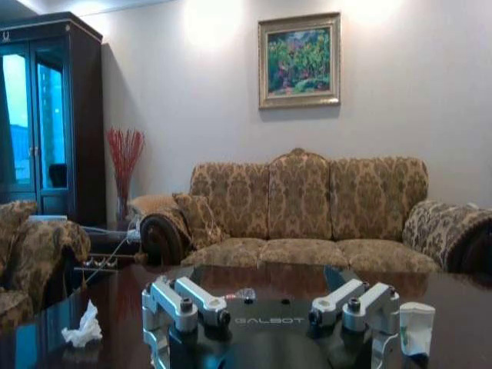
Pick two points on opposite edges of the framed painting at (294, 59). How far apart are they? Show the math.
True size: about 76.0 cm
Edge pixels: (259, 60), (340, 59)
Apparent size = sqrt((340 - 259)^2 + (60 - 59)^2) = 81 px
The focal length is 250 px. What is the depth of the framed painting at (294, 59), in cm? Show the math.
Depth = focal length * true size / apparent size = 250 * 76.0 / 81 = 234.6 cm
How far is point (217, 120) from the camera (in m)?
2.582
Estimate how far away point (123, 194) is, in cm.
259.9
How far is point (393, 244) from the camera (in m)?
1.790
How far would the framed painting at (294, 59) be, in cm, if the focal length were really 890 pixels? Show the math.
Depth = focal length * true size / apparent size = 890 * 76.0 / 81 = 835.1 cm
